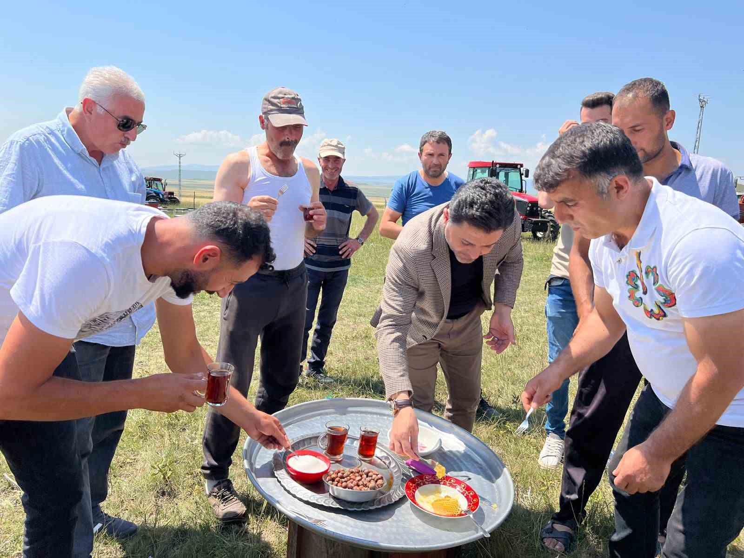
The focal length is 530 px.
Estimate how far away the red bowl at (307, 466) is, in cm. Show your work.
Edges: (285, 466), (330, 466)
Actual size ≈ 17.7 cm
Size in the image = 330 - 285 = 45 px
Depth = focal length · actual size / size in the image = 530 · 17.7 / 45 = 208.5 cm
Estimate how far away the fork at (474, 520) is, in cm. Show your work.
Edges: (464, 509), (489, 537)
Actual size ≈ 13.8 cm
Size in the image = √((489 - 464)² + (537 - 509)²) = 38 px
Depth = focal length · actual size / size in the image = 530 · 13.8 / 38 = 192.5 cm
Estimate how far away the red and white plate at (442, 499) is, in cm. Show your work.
Edges: (405, 496), (479, 499)
Actual size ≈ 28.9 cm
Size in the image = √((479 - 405)² + (499 - 496)²) = 74 px
Depth = focal length · actual size / size in the image = 530 · 28.9 / 74 = 207.0 cm
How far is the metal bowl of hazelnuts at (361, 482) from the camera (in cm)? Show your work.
Edges: (323, 482), (391, 482)
Actual size ≈ 25.8 cm
Size in the image = 391 - 323 = 68 px
Depth = focal length · actual size / size in the image = 530 · 25.8 / 68 = 201.1 cm
